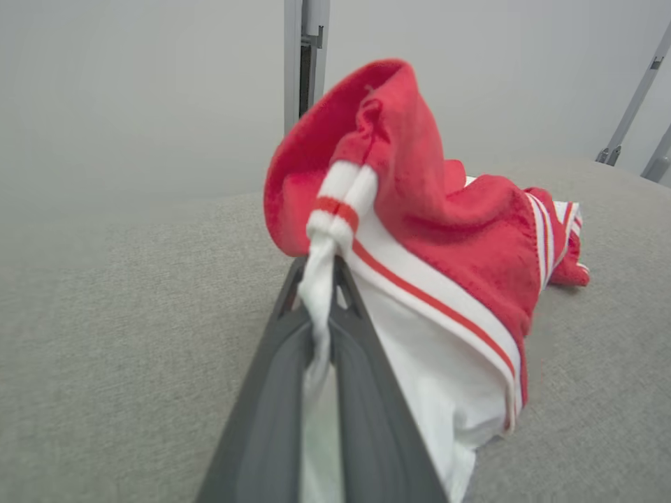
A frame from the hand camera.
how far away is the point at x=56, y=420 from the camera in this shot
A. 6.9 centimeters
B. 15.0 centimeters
B.

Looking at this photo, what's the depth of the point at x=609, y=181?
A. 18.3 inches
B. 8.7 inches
A.

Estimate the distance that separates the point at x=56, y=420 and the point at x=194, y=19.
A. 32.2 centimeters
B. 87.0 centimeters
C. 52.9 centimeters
C.

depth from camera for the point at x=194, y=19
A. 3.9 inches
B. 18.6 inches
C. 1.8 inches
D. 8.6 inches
B.

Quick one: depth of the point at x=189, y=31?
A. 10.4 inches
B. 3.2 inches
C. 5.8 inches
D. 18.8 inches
D.

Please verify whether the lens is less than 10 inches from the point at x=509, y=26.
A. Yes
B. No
B.

